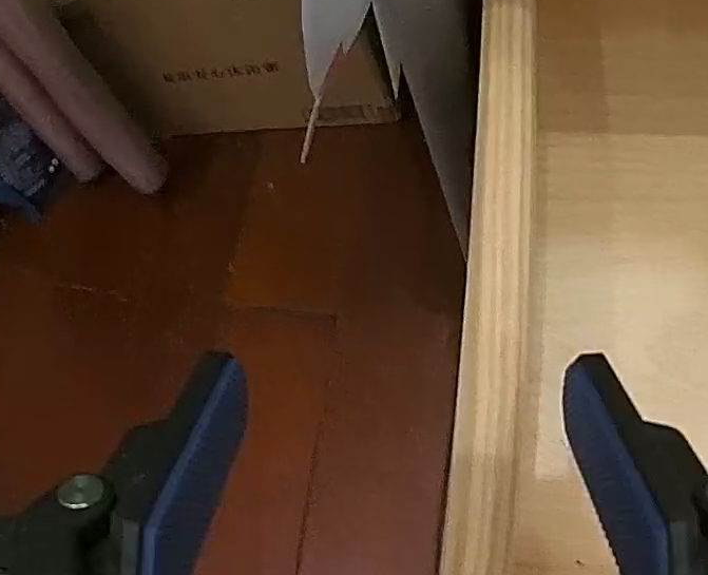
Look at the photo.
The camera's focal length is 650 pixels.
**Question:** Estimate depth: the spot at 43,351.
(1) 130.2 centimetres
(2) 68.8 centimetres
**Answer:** (2) 68.8 centimetres

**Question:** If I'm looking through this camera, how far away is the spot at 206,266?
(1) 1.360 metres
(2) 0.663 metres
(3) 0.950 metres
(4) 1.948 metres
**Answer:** (2) 0.663 metres

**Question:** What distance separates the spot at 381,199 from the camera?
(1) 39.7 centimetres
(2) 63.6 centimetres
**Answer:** (2) 63.6 centimetres

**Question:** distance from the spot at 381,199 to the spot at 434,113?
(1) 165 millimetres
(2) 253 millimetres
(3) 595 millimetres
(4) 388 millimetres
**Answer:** (4) 388 millimetres

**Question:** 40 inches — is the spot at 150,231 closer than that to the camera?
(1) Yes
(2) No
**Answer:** (1) Yes

